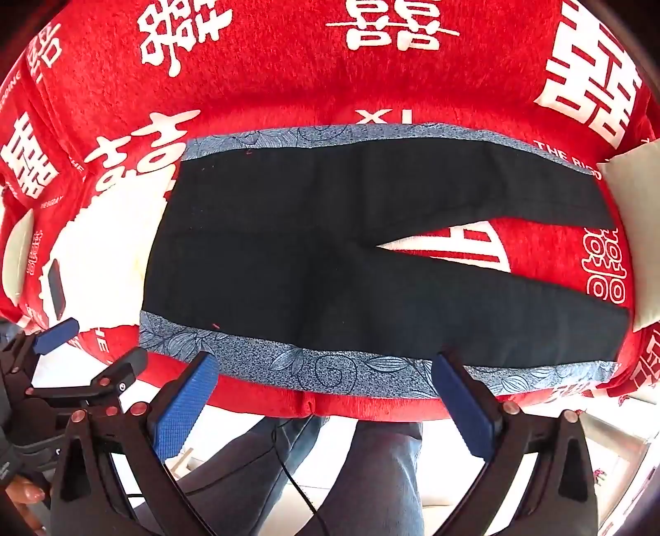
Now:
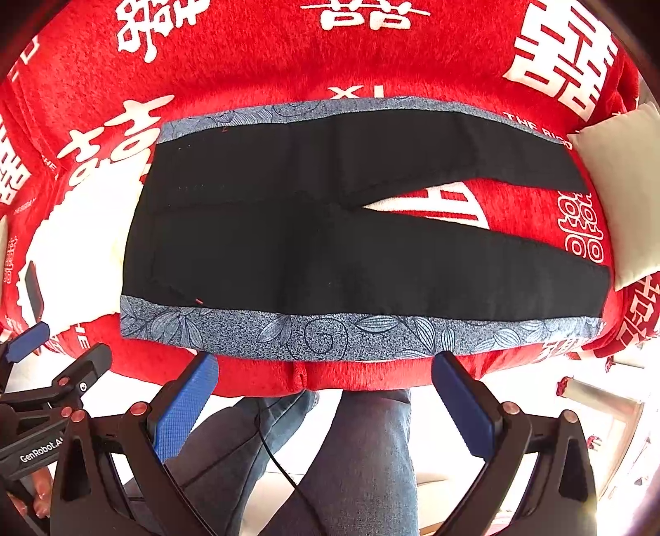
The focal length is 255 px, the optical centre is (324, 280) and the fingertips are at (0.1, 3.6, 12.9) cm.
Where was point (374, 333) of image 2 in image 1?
[383, 372]
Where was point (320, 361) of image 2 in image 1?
[328, 394]
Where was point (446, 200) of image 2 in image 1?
[469, 240]
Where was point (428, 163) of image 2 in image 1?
[455, 198]
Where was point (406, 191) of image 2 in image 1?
[429, 229]
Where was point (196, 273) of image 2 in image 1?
[214, 299]
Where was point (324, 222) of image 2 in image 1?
[342, 259]
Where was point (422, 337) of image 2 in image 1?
[429, 379]
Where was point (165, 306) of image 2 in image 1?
[183, 327]
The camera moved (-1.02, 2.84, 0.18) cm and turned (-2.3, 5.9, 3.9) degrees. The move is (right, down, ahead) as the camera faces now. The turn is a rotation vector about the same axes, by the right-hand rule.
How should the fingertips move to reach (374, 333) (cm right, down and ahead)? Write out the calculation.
Match in image 1: (383, 372)
Lens distortion: too large to triangulate
Estimated depth ≈ 26.3 cm
Right of the camera ≈ 5.3 cm
Down from the camera ≈ 5.6 cm
Offset = (right, down, depth) - fingertips = (5.3, 5.6, 26.3) - (0.1, 3.6, 12.9) = (5.2, 2.0, 13.4) cm
Would the fingertips close on that exact spot? no
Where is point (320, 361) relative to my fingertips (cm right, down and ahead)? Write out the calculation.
Match in image 1: (328, 394)
Lens distortion: too large to triangulate
Estimated depth ≈ 28.8 cm
Right of the camera ≈ -0.5 cm
Down from the camera ≈ 9.5 cm
Offset = (right, down, depth) - fingertips = (-0.5, 9.5, 28.8) - (0.1, 3.6, 12.9) = (-0.6, 5.9, 15.9) cm
Would the fingertips close on that exact spot? no
